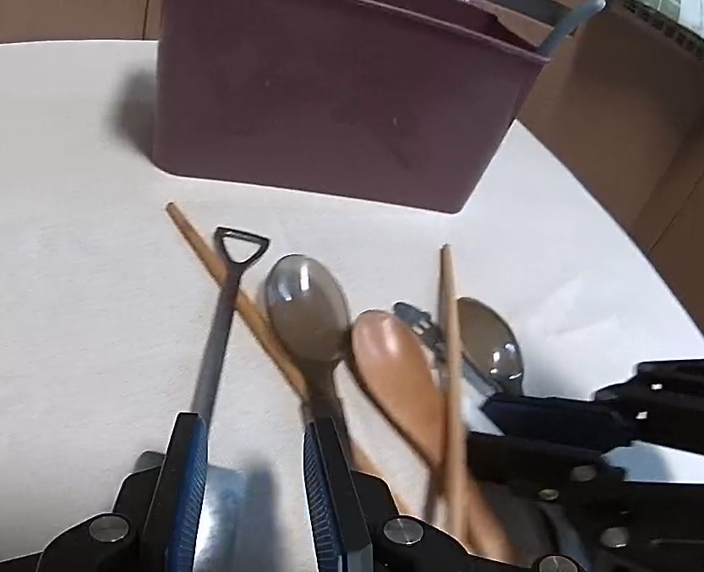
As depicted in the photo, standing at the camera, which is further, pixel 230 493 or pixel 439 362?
pixel 439 362

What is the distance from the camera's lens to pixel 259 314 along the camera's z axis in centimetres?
19.1

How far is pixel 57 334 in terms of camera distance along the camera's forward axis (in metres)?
0.158

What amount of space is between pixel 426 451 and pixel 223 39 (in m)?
0.178

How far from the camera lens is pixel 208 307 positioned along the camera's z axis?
190 millimetres

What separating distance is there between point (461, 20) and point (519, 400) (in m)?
0.217

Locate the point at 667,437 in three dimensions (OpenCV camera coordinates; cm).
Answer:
(11.9, 5.3, 16.1)

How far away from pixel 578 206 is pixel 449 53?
8.06 inches

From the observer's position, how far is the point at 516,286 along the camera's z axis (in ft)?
0.877

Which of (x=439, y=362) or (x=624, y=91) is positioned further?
(x=624, y=91)

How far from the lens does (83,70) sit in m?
0.286

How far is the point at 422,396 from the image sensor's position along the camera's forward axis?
0.185m

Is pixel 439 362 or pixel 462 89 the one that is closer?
pixel 439 362

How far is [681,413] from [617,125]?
0.611 meters

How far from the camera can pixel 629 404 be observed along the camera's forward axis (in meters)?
0.169

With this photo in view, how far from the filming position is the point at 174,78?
204 millimetres

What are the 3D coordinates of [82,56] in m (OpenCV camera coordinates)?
(-0.179, -0.163, 0.300)
